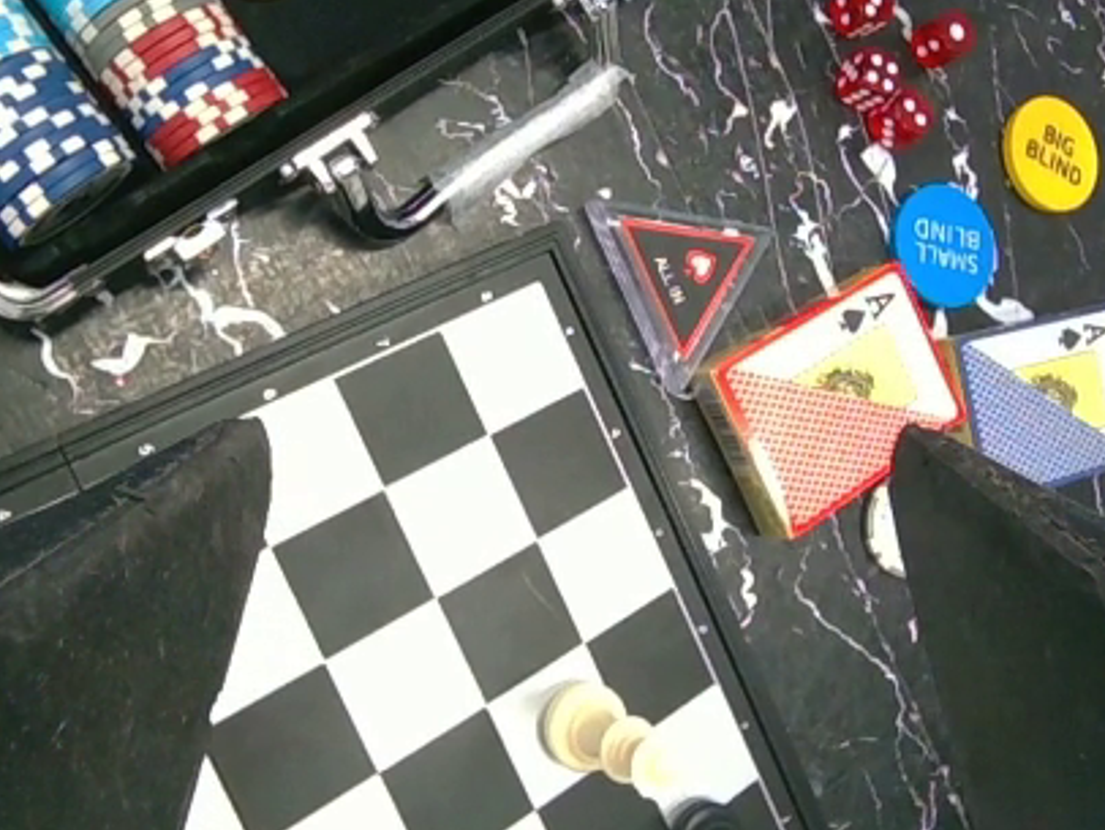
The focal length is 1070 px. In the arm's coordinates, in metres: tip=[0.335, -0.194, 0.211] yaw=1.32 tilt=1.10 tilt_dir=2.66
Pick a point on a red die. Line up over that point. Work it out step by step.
Red die: at (864, 6)
Spot straight below the gripper: (336, 479)
Offset right in the picture ≈ 0.189 m
Offset up in the picture ≈ 0.182 m
Picture right, in the arm's axes = (cos(yaw), sin(yaw)) = (cos(1.32), sin(1.32)) = (0.248, 0.969)
Picture up, in the arm's axes = (-sin(yaw), cos(yaw)) = (-0.969, 0.248)
Move = offset right × picture right + offset up × picture up = 0.189 × (0.248, 0.969) + 0.182 × (-0.969, 0.248) = (-0.129, 0.228) m
Goal = tip + move = (0.335, -0.194) + (-0.129, 0.228) = (0.206, 0.034) m
Length of the move = √((-0.129)² + 0.228²) = 0.262 m
Lined up to begin with (within 0.02 m)? 0.262 ≥ 0.02, so no
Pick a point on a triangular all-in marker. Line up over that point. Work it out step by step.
Triangular all-in marker: at (681, 265)
Spot straight below the gripper: (336, 479)
Offset right in the picture ≈ 0.117 m
Offset up in the picture ≈ 0.076 m
Picture right, in the arm's axes = (cos(yaw), sin(yaw)) = (cos(1.32), sin(1.32)) = (0.248, 0.969)
Picture up, in the arm's axes = (-sin(yaw), cos(yaw)) = (-0.969, 0.248)
Move = offset right × picture right + offset up × picture up = 0.117 × (0.248, 0.969) + 0.076 × (-0.969, 0.248) = (-0.045, 0.132) m
Goal = tip + move = (0.335, -0.194) + (-0.045, 0.132) = (0.290, -0.062) m
Length of the move = √((-0.045)² + 0.132²) = 0.139 m
Lined up to begin with (within 0.02 m)? 0.139 ≥ 0.02, so no
